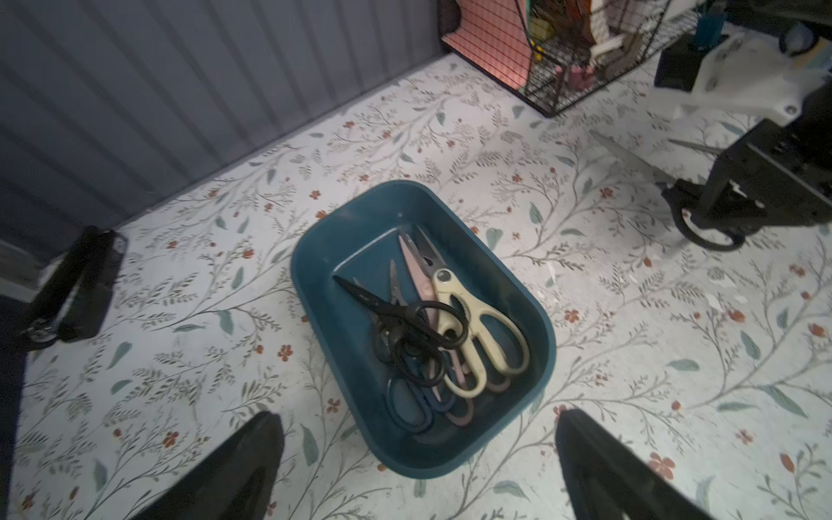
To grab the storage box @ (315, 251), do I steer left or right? left
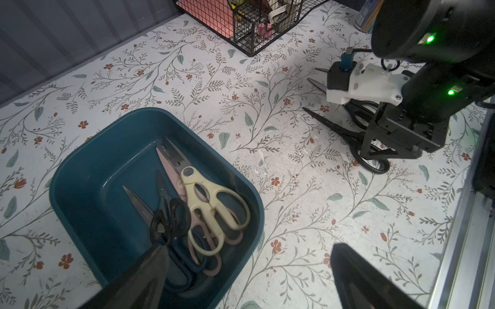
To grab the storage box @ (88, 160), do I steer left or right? left
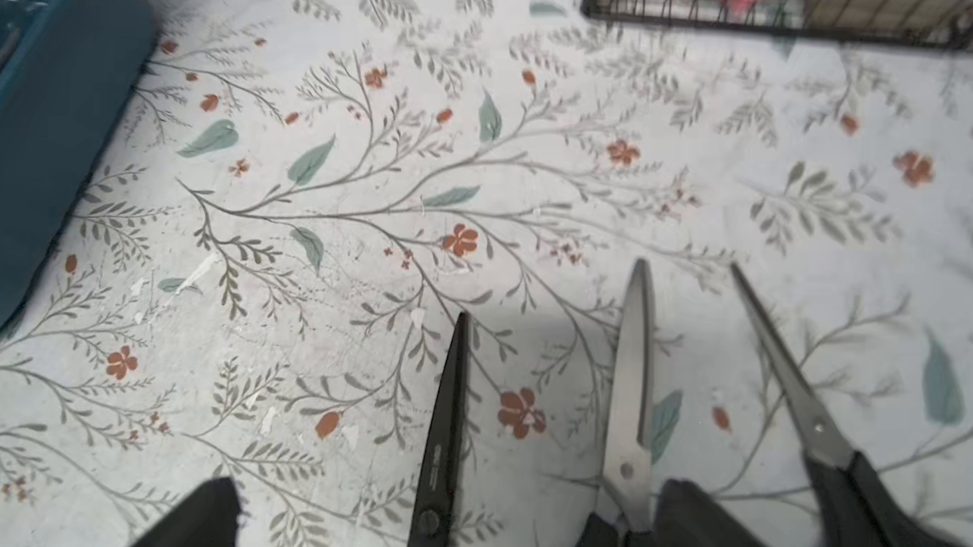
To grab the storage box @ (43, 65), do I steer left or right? left
